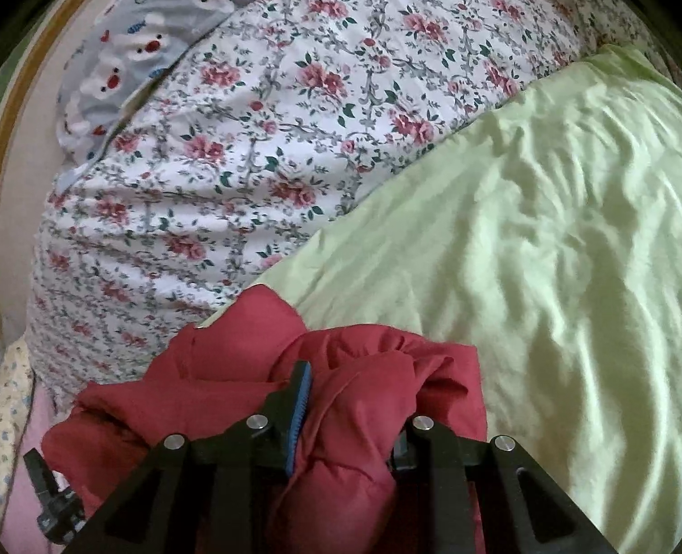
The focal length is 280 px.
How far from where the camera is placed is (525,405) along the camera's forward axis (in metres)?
0.110

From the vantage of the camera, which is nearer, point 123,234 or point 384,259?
point 384,259

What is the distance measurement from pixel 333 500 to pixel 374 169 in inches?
11.29

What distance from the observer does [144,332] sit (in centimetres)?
35.0

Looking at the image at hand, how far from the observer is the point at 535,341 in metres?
0.123

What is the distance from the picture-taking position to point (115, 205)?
0.806 feet

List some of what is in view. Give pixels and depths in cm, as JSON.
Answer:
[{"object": "jacket", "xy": [361, 394], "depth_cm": 8.6}, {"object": "green sheet", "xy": [536, 237], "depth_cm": 15.5}]

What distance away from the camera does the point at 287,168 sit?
265 mm

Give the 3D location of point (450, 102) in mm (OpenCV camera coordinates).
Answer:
(121, -196, 247)

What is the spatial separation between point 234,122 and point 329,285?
20.4 cm

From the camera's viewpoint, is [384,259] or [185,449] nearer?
[185,449]

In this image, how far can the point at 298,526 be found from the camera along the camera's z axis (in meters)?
0.055

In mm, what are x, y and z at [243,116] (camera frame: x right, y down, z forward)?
(-102, -173, 248)

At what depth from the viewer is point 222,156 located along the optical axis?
25.7 centimetres

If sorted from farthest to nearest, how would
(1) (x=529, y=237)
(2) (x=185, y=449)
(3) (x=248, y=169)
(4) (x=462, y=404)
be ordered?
(3) (x=248, y=169) → (1) (x=529, y=237) → (4) (x=462, y=404) → (2) (x=185, y=449)

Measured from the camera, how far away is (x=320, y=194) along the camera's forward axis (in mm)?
292

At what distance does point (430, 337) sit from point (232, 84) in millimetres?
311

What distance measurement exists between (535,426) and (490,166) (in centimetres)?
20.8
